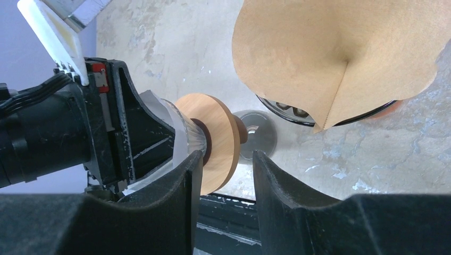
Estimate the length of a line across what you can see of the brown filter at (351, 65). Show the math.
Real span ≈ 10.0 cm
Endpoints: (234, 65), (435, 65)
Span in pixels = 435 - 234 = 201 px
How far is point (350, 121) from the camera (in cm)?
11.9
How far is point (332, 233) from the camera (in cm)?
4.2
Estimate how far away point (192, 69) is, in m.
0.47
